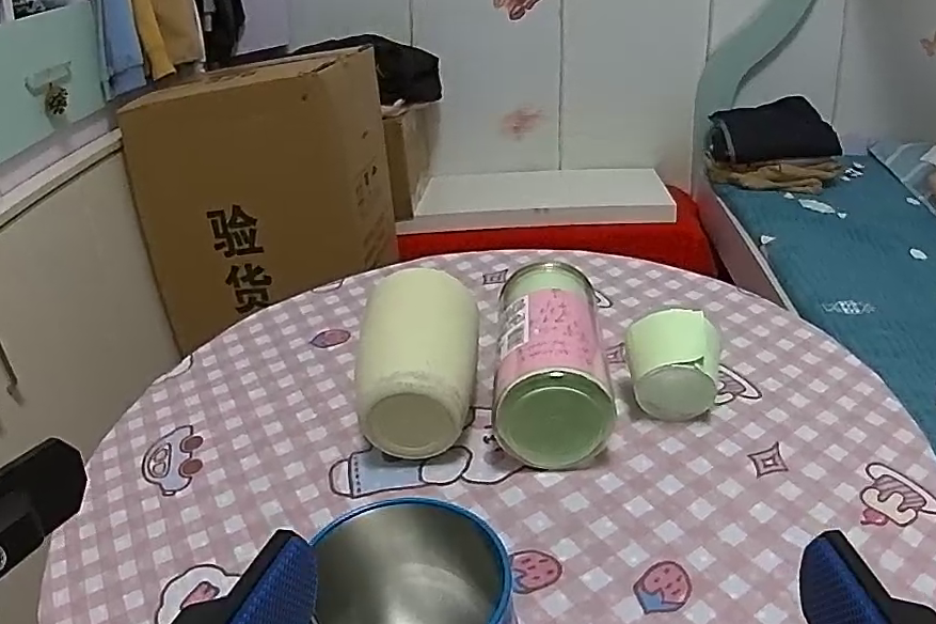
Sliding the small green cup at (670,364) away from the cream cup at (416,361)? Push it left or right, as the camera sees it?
right
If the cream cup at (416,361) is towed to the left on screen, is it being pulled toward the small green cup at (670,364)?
no
